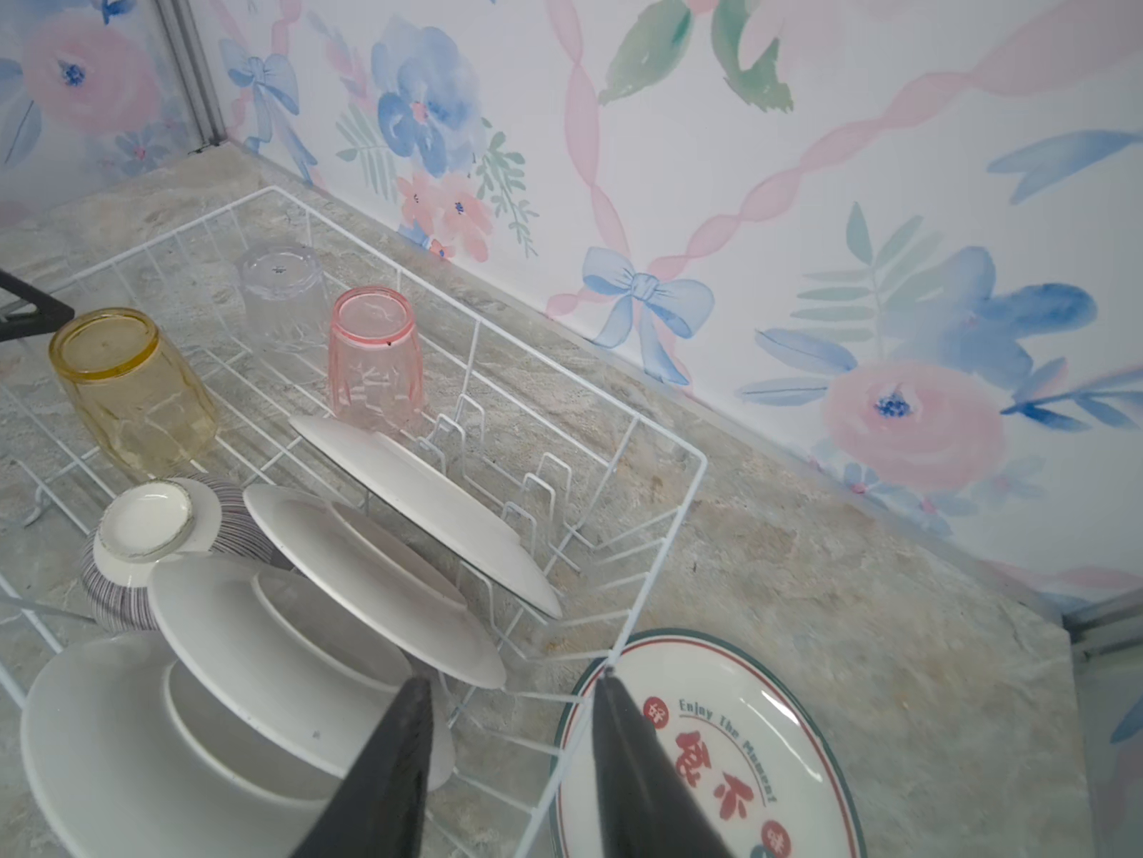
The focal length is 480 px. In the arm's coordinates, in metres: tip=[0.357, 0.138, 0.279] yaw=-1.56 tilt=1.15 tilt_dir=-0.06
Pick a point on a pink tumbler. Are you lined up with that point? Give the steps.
Pink tumbler: pixel (374, 341)
Spot straight below the gripper: (442, 799)
Error right in the image ≈ -0.075 m
Error up in the image ≈ 0.253 m
Image right, in the arm's axes = (cos(yaw), sin(yaw)) = (cos(-1.56), sin(-1.56)) = (0.011, -1.000)
Image up, in the arm's axes = (-sin(yaw), cos(yaw)) = (1.000, 0.011)
Move = error right × image right + error up × image up = -0.075 × (0.011, -1.000) + 0.253 × (1.000, 0.011) = (0.252, 0.078) m
Target = tip + move = (0.357, 0.138) + (0.252, 0.078) = (0.609, 0.216) m
Distance to move = √(0.252² + 0.078²) = 0.264 m
Lined up (within 0.02 m)? 0.264 ≥ 0.02, so no
